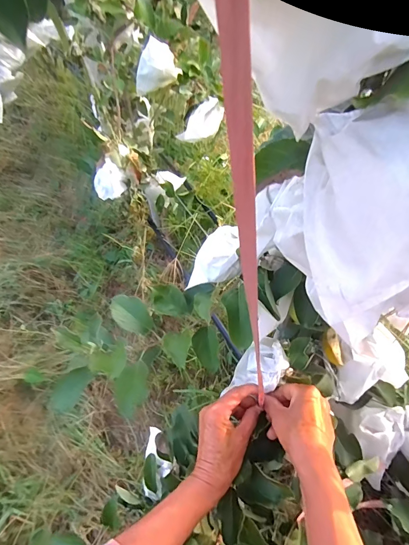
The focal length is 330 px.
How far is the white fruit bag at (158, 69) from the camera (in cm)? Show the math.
Endpoints: (150, 34), (150, 92)
Physical span ≈ 14.8 cm
Apparent span = 92 − 34 = 58 px
Depth = focal length × physical span / apparent span = 330 × 14.8 / 58 = 84.2 cm
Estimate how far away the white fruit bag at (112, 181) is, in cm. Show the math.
Endpoints: (105, 157), (105, 200)
Physical span ≈ 12.5 cm
Apparent span = 200 − 157 = 43 px
Depth = focal length × physical span / apparent span = 330 × 12.5 / 43 = 95.9 cm
